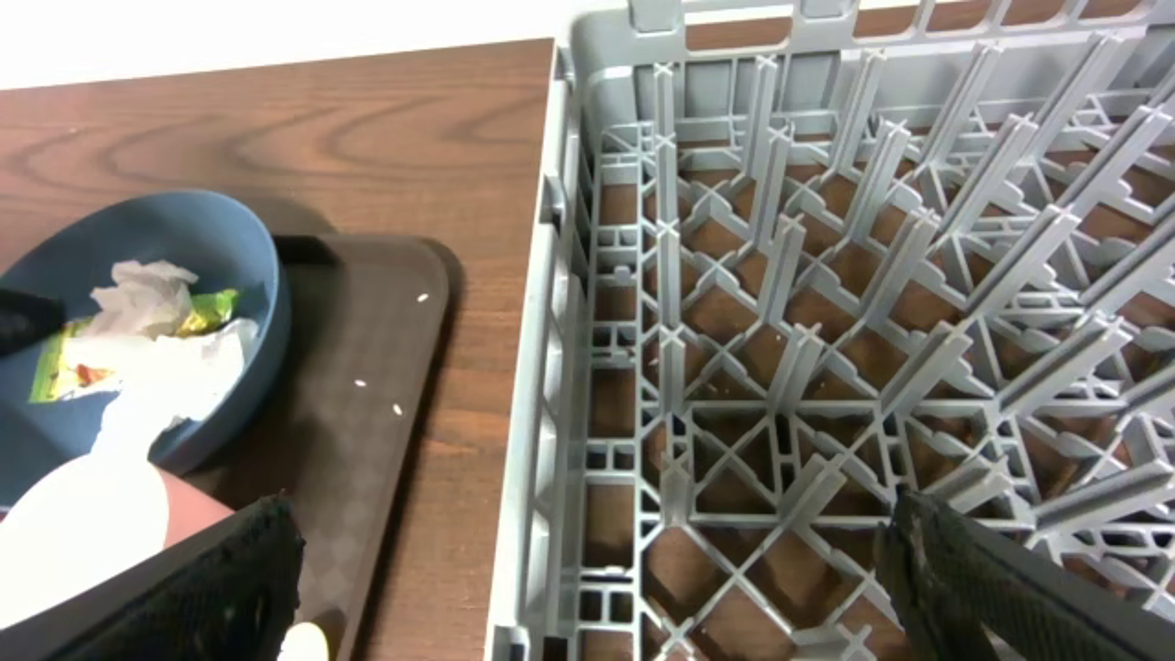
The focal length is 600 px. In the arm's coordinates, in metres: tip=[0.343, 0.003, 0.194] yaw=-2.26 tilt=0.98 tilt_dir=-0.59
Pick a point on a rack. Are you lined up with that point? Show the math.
Rack: at (573, 276)
Spot straight below the gripper: (647, 636)
Error right in the picture: about -0.025 m
Error up in the picture: about 0.157 m
Picture right, in the arm's axes = (cos(yaw), sin(yaw)) = (cos(-2.26), sin(-2.26)) = (-0.636, -0.772)
Picture up, in the arm's axes = (-sin(yaw), cos(yaw)) = (0.772, -0.636)
Move = error right * picture right + error up * picture up = -0.025 * (-0.636, -0.772) + 0.157 * (0.772, -0.636) = (0.137, -0.081) m
New position = tip + move = (0.343, 0.003) + (0.137, -0.081) = (0.480, -0.078) m
Distance to move = sqrt(0.137^2 + (-0.081)^2) = 0.159 m
Lined up (within 0.02 m)? 0.159 >= 0.02, so no
